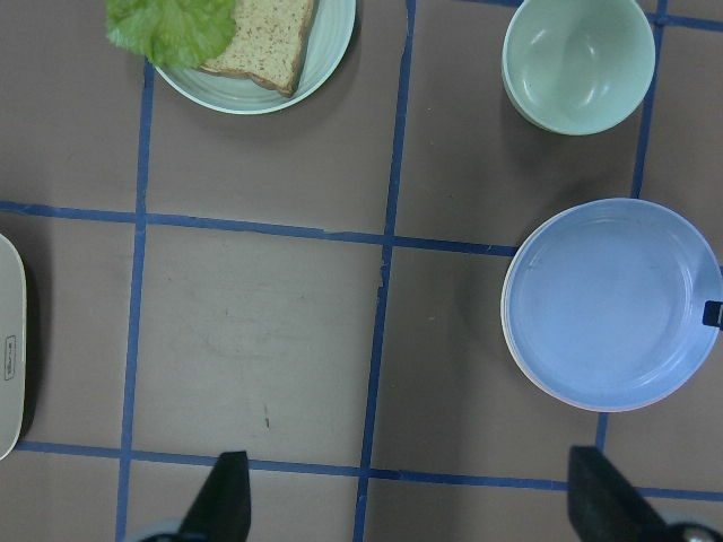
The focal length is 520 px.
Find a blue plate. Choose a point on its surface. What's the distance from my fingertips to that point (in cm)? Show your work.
Where the fingertips would meet: at (405, 460), depth ≈ 16.0 cm
Blue plate: at (608, 287), depth ≈ 52.0 cm
Ahead = object depth − fingertip depth = 52.0 − 16.0 = 36.0 cm
Right of the fingertips ≈ 23.0 cm
Down from the fingertips ≈ -4.3 cm
Straight-line distance = √(ahead² + right² + down²) = √(36.0² + 23.0² + (-4.3)²) = 42.9 cm
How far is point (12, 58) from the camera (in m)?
0.49
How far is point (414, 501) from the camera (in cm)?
54.0
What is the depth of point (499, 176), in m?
0.52
